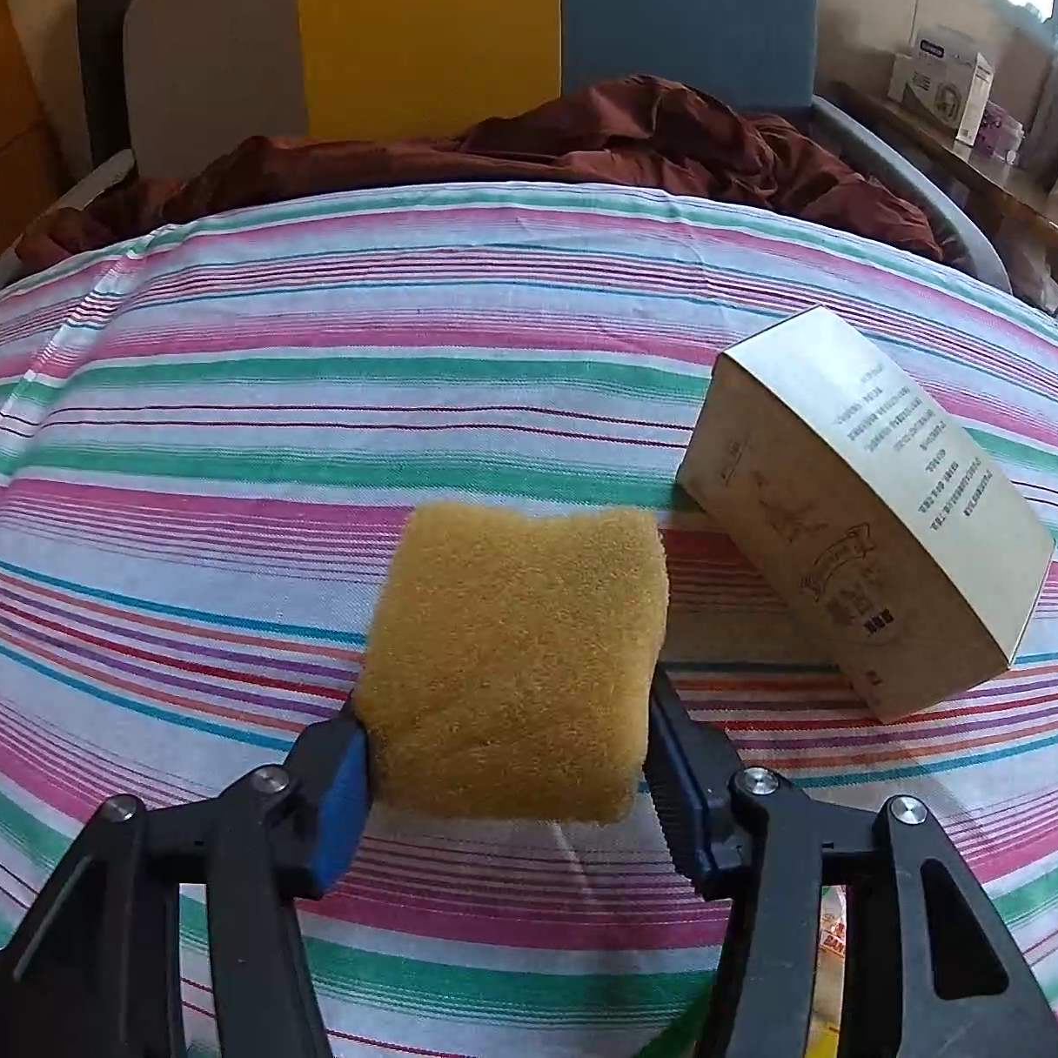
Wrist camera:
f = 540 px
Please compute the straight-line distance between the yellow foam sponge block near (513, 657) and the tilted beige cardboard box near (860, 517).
~0.078 m
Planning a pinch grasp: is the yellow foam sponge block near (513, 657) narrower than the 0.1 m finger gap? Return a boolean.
True
